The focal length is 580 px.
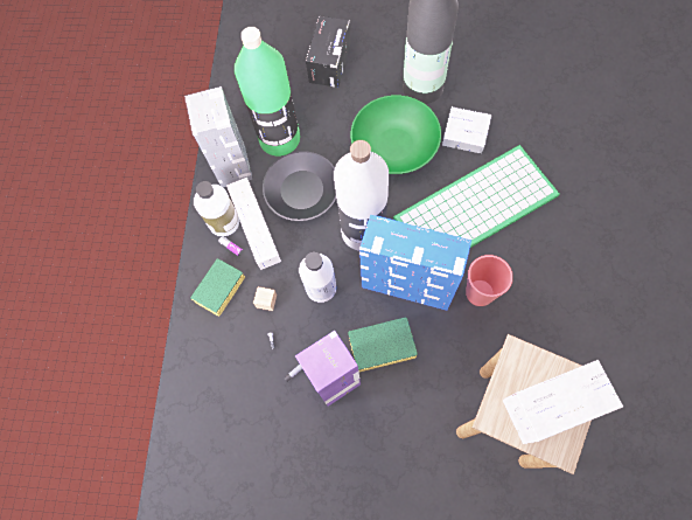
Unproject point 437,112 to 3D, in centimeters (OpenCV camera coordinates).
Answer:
(19.2, -31.1, 124.0)

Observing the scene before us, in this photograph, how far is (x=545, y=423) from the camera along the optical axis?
0.723 m

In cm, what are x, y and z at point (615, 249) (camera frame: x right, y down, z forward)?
(51.3, -2.0, 112.0)

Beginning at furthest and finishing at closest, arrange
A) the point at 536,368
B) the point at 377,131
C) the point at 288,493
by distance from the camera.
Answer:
the point at 377,131 → the point at 288,493 → the point at 536,368

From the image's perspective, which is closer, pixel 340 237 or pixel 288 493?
pixel 288 493

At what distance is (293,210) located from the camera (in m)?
1.168

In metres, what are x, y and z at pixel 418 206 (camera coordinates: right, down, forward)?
(0.143, -0.106, 1.153)

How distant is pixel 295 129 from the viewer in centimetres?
118.0

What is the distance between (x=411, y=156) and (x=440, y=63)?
186mm

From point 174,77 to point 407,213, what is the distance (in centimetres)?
132.0

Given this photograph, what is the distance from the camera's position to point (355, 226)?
102.9cm

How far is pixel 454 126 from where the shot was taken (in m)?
1.193

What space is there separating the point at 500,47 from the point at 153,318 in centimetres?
123.9

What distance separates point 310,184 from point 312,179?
11mm

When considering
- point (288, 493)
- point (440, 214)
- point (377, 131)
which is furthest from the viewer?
point (377, 131)

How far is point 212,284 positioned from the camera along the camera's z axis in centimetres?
110.1

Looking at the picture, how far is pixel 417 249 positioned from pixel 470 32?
64.7cm

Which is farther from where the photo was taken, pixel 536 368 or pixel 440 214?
pixel 440 214

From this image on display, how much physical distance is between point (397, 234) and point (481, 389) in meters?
0.336

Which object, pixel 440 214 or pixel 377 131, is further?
pixel 377 131

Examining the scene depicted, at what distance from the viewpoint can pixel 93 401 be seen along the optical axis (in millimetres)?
1710

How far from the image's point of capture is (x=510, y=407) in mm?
786

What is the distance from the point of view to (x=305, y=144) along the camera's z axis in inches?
48.36
